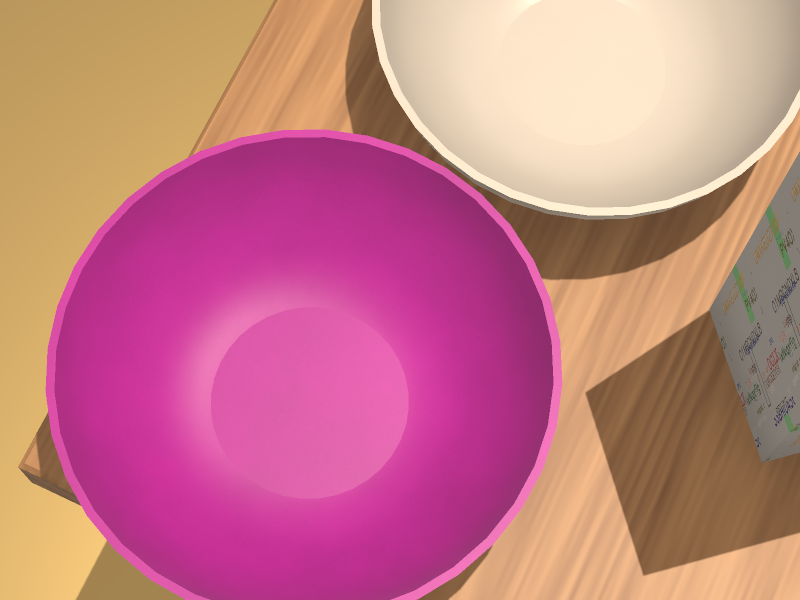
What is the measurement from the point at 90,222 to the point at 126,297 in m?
0.935

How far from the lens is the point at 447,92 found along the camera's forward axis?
26.32 inches

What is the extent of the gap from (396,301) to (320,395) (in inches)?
1.78

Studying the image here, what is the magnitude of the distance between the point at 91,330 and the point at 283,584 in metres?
0.112

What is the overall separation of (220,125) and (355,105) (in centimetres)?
5.3

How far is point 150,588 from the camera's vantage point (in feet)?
4.732

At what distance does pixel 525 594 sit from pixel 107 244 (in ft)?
0.632

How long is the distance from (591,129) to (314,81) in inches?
4.31

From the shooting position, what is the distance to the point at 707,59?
2.228ft

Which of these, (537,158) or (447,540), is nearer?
(447,540)

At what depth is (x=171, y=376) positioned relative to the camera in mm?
638

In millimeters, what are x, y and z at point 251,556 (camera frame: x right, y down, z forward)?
(-52, 89, 609)

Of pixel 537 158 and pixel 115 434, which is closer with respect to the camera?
pixel 115 434

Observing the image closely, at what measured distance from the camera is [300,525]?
62.4cm

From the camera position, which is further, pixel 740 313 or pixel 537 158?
pixel 537 158

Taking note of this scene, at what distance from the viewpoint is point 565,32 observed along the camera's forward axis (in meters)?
0.688

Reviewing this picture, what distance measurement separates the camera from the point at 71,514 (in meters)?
1.461

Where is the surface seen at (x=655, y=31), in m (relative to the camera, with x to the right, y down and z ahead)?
(0.100, -0.106, 0.688)

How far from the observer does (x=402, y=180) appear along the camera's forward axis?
630mm

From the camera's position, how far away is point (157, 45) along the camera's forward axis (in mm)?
1598

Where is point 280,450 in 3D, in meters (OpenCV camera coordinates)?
(-0.043, 0.054, 0.634)
